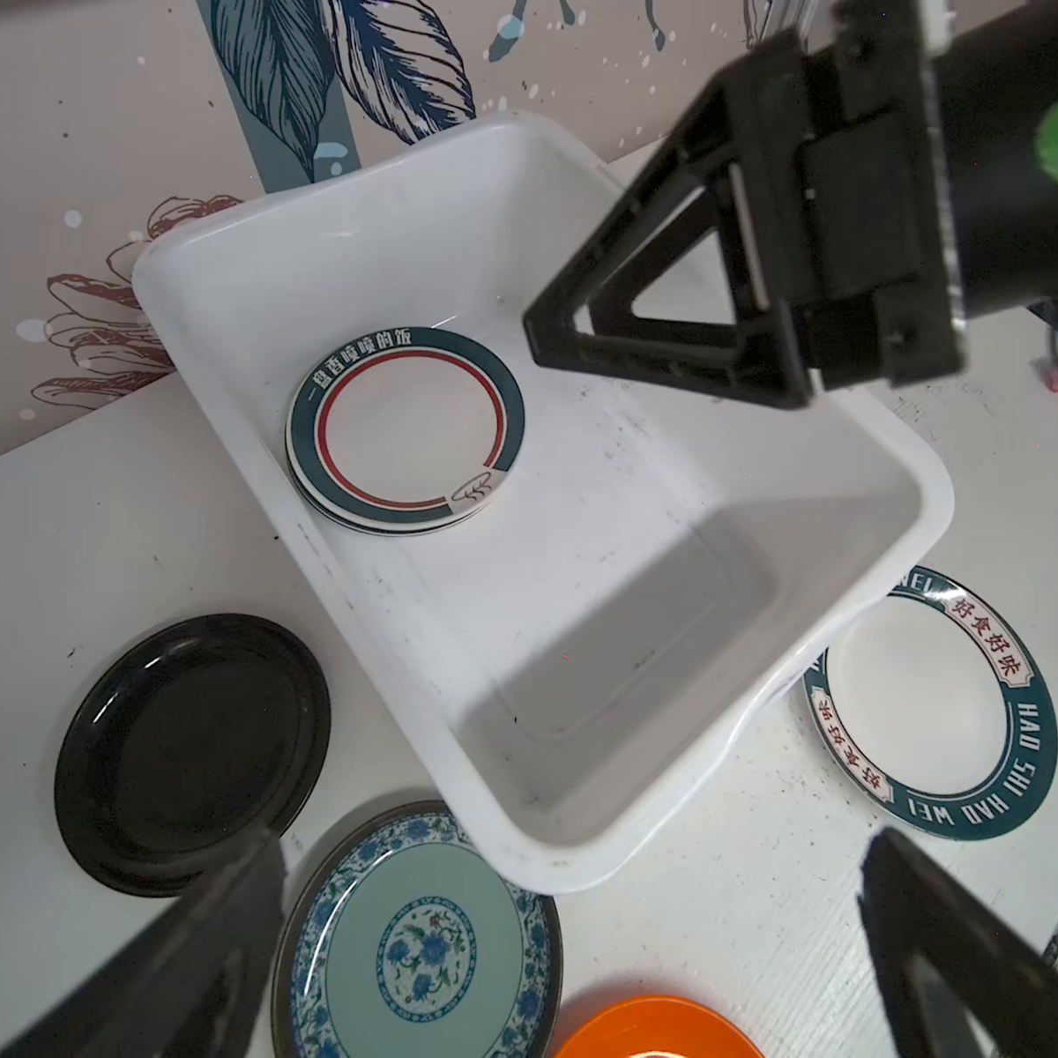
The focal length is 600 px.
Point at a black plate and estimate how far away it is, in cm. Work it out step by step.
Pixel: (193, 751)
Opposite edges: (130, 650), (239, 835)
Size in the image = √((239 − 130)² + (835 − 650)²) = 215 px
True size ≈ 13.1 cm
Distance = focal length × true size ÷ size in the image = 600 × 13.1 ÷ 215 = 36.6 cm
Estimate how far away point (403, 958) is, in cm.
33.1
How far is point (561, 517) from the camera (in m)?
0.465
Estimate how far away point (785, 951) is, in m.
0.352
